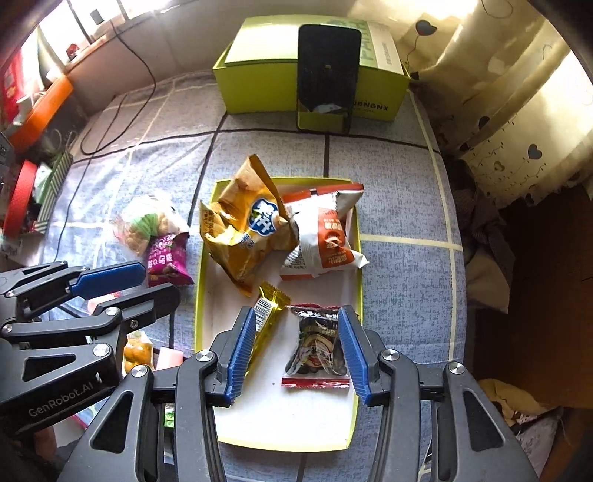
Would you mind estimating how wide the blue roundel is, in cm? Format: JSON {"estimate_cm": 2.1}
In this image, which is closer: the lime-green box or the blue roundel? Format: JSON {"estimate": "blue roundel"}
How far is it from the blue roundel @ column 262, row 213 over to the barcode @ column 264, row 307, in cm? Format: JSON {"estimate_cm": 8.5}
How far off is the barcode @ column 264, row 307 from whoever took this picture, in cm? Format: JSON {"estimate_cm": 20.4}
